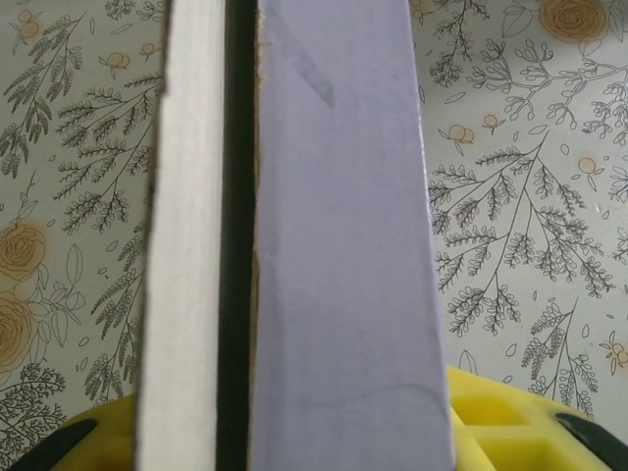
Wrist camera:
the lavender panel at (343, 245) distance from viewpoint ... 5.5 cm
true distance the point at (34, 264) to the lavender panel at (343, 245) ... 20.3 cm
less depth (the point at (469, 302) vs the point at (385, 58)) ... the point at (385, 58)
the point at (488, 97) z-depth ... 21.2 cm
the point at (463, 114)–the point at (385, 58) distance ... 16.7 cm
